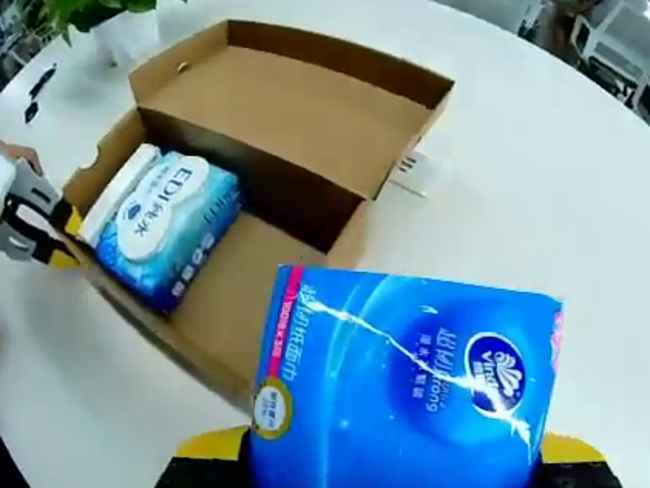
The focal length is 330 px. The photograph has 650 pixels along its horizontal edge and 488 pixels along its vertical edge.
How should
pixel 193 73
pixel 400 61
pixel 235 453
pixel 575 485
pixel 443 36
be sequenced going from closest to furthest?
pixel 575 485, pixel 235 453, pixel 400 61, pixel 193 73, pixel 443 36

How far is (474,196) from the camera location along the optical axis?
33.7 centimetres

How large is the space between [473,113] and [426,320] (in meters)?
0.430

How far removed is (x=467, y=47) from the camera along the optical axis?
509mm

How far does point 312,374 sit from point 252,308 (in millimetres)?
214

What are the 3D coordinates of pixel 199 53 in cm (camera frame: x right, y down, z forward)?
(-16.0, -23.6, 33.0)

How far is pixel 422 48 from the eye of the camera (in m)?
0.492

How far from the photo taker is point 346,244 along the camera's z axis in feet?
0.730

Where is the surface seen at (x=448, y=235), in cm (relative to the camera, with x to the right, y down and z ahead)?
(12.4, -1.1, 31.5)

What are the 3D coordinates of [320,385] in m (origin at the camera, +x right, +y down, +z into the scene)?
(-0.002, 0.035, 0.076)

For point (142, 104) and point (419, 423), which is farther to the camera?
point (142, 104)

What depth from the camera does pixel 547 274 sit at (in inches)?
11.49

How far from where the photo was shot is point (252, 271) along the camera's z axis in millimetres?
298

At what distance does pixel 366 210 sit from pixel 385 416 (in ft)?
0.557

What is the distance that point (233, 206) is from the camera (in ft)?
1.012

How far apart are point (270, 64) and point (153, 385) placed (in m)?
0.352

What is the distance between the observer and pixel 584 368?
9.49 inches

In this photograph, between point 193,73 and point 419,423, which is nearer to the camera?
point 419,423

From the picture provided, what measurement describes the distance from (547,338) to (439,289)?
32 mm

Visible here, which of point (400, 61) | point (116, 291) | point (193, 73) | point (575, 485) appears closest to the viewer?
point (575, 485)

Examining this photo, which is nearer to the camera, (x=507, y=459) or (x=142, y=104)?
(x=507, y=459)

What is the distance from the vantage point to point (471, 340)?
2.81 inches

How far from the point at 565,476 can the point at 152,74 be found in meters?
0.438
